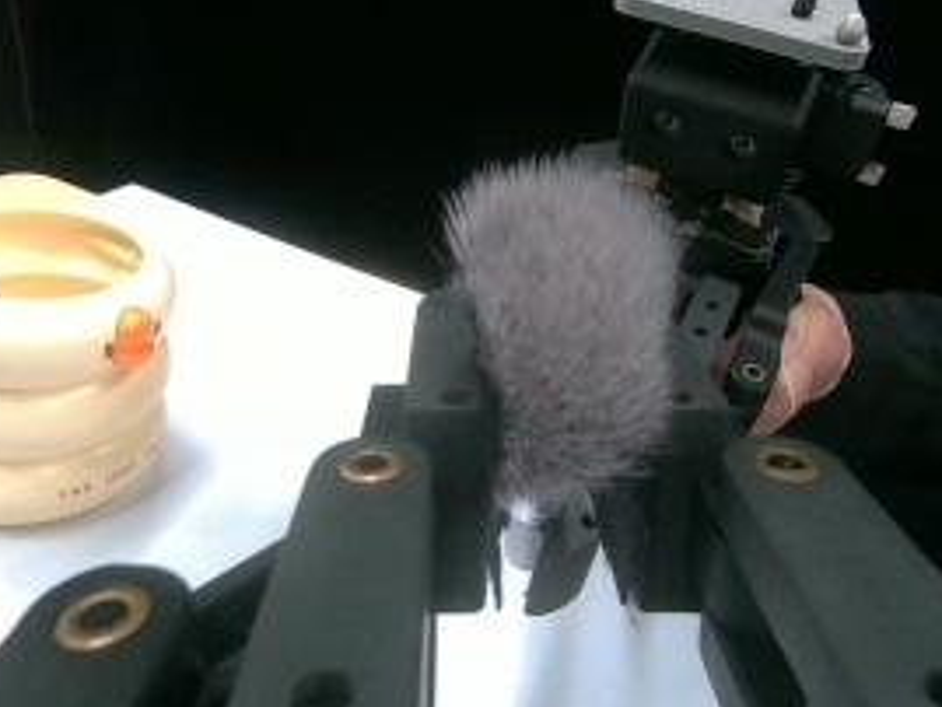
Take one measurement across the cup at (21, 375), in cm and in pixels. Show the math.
True size ≈ 12.4 cm
Opposite edges: (21, 211), (21, 523)
Apparent size = 523 - 211 = 312 px
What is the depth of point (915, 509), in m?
0.311
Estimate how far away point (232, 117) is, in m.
1.137
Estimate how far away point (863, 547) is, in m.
0.059
